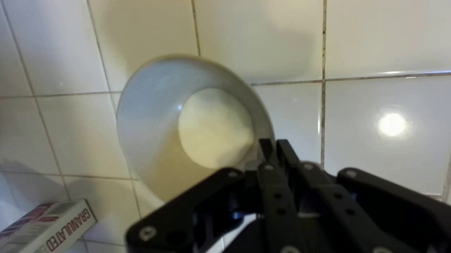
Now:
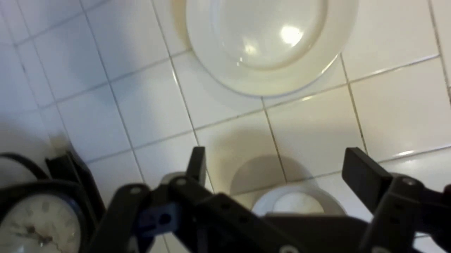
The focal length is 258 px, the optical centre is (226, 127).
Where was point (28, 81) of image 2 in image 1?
out of view
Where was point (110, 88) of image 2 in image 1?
out of view
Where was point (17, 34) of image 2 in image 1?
out of view
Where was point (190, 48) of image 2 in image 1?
out of view
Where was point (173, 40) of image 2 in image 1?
out of view
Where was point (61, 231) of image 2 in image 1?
out of view
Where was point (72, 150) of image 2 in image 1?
out of view
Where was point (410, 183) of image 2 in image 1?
on the gripper
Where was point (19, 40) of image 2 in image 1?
out of view
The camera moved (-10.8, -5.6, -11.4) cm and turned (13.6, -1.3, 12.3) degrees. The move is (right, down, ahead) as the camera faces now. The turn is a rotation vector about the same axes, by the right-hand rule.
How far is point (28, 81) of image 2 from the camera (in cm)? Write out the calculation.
In image 1: out of view, so can't triangulate
Depth by eye: about 44.8 cm
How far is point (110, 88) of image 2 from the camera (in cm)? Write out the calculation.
In image 1: out of view, so can't triangulate
Depth by eye: about 41.4 cm
